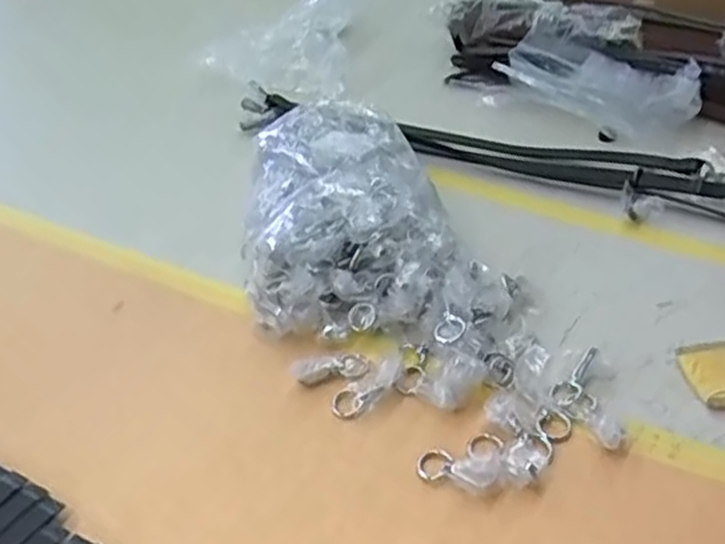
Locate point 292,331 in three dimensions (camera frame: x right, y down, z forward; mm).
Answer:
(-49, 42, 538)

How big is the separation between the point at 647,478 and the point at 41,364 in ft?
1.376

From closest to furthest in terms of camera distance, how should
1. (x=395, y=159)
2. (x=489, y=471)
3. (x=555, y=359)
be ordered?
(x=489, y=471), (x=555, y=359), (x=395, y=159)

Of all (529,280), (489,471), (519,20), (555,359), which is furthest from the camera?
(519,20)

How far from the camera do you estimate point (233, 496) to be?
0.449 metres

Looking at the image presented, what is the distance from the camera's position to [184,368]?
53.8 centimetres

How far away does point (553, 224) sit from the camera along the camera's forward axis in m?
0.646

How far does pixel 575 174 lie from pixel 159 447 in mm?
432

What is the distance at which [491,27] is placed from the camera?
2.822 feet

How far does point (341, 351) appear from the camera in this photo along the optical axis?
0.534 metres

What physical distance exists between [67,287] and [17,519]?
22.6 cm

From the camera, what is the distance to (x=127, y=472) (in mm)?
470

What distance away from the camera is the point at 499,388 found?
0.478 meters

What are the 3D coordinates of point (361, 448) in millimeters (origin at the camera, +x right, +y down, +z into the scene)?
(0, 110, 468)

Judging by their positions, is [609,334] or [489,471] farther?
[609,334]

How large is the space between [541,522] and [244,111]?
0.567 metres

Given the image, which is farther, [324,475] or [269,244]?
[269,244]

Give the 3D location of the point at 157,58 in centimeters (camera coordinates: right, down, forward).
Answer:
(-22.9, -24.0, 85.9)

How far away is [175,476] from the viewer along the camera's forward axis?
46.6 centimetres

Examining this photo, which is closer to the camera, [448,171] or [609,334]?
[609,334]

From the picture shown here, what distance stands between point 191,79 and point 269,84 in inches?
3.43

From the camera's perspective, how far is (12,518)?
17.05 inches

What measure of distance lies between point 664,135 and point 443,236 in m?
0.305
